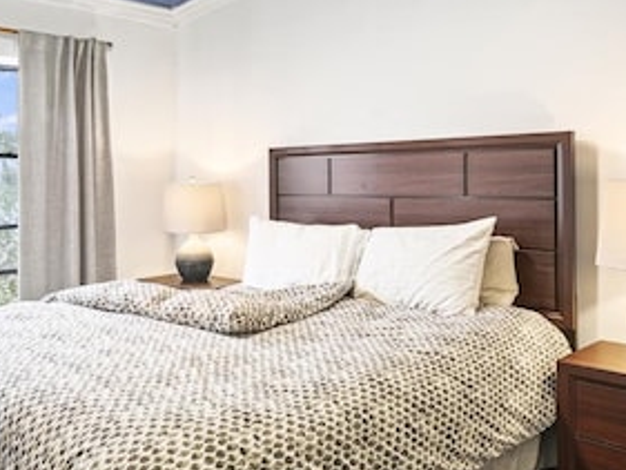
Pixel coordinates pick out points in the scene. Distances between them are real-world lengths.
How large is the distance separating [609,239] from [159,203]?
300 cm

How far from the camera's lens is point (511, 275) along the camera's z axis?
3059 millimetres

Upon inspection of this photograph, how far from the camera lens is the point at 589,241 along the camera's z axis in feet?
9.88

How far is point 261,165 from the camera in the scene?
4.17 metres

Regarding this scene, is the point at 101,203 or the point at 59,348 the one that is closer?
the point at 59,348

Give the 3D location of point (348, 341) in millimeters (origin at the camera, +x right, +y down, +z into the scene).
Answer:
(103, 355, 2320)

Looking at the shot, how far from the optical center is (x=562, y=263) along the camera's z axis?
2988 mm

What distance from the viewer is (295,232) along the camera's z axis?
11.4 feet

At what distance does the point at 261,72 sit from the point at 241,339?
2298 mm

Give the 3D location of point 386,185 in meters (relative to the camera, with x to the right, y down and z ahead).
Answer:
(0.35, -0.26, 3.49)

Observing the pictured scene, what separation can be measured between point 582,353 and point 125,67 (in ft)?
10.7

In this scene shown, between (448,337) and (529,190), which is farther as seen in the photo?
(529,190)

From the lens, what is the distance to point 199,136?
456cm

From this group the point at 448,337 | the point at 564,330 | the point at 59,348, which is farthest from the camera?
the point at 564,330

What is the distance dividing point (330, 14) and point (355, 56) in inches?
12.6

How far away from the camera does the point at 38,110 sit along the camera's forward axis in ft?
12.5

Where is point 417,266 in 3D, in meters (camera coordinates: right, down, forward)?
(0.42, 0.12, 2.98)

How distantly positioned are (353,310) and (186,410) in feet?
4.40

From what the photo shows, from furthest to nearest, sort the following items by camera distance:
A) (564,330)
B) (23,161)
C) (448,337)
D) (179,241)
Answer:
(179,241), (23,161), (564,330), (448,337)

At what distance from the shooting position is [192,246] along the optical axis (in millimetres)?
3932

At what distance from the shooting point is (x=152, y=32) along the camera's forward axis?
456cm

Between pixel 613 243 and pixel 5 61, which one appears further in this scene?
pixel 5 61

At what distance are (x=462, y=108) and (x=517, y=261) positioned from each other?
769 mm
